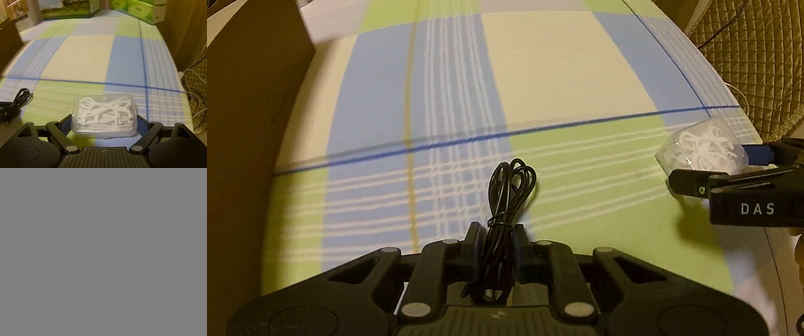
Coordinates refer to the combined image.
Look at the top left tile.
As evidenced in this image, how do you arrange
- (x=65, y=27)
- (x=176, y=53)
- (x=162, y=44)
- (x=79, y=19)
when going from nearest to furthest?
1. (x=162, y=44)
2. (x=65, y=27)
3. (x=79, y=19)
4. (x=176, y=53)

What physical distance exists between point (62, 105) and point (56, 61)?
0.394ft

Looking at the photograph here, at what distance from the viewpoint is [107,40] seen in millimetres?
283

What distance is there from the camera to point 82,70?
222 millimetres

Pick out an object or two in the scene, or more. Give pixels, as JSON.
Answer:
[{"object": "clear floss-pick box", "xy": [104, 115]}]

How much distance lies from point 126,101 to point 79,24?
13.97 inches

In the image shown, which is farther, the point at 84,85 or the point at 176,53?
the point at 176,53

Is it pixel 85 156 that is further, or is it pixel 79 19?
pixel 79 19

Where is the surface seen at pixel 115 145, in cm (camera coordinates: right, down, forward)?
(1.7, 8.5, 13.6)

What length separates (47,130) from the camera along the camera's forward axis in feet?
0.259

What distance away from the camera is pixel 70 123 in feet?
0.392

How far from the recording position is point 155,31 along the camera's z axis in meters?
0.315

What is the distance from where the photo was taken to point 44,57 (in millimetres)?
260

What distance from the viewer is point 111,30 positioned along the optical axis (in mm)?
318

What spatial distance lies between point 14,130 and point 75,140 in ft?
0.421

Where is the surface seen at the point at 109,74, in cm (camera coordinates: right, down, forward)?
(1.1, -1.8, 21.2)

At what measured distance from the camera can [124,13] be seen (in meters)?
0.419

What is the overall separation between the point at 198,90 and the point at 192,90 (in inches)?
1.77
